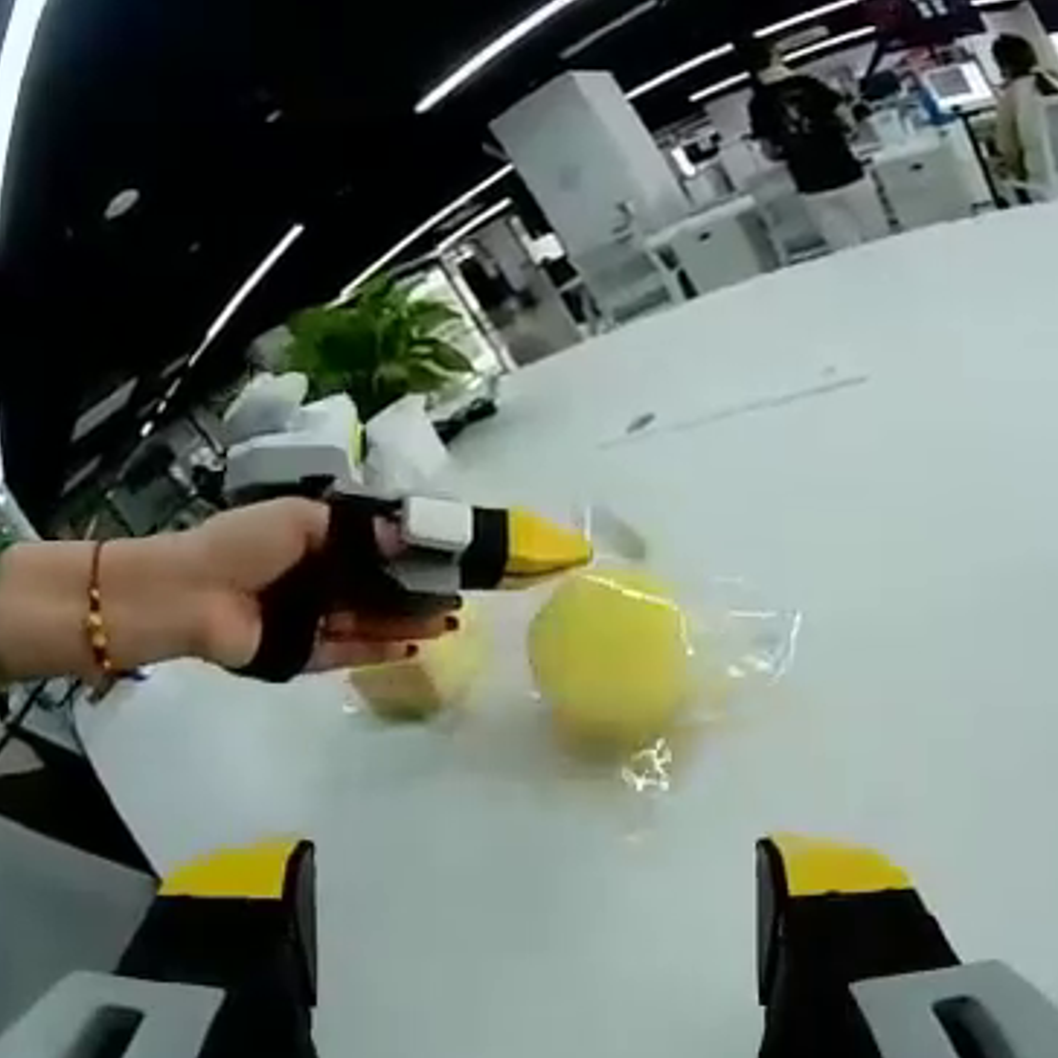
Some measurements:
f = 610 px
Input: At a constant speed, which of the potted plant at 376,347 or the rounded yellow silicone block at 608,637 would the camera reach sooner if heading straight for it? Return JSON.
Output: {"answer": "the rounded yellow silicone block"}
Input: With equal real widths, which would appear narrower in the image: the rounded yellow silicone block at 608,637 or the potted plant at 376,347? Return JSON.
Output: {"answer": "the potted plant"}
